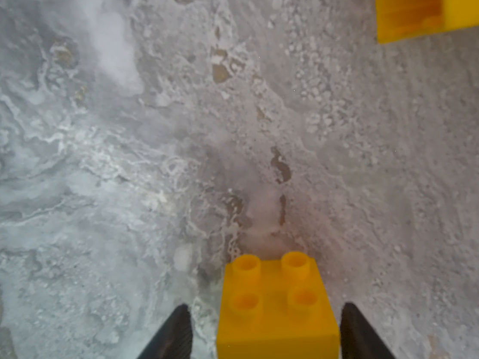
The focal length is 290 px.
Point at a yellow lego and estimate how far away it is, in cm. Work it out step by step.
Position in the image: (277, 340)
Edge pixels: (217, 335), (339, 335)
Apparent size = 339 - 217 = 122 px
Physical size: about 3.1 cm
Depth = focal length * physical size / apparent size = 290 * 3.1 / 122 = 7.4 cm
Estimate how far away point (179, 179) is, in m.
0.094
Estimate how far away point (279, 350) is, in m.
0.073
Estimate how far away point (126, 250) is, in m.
0.100
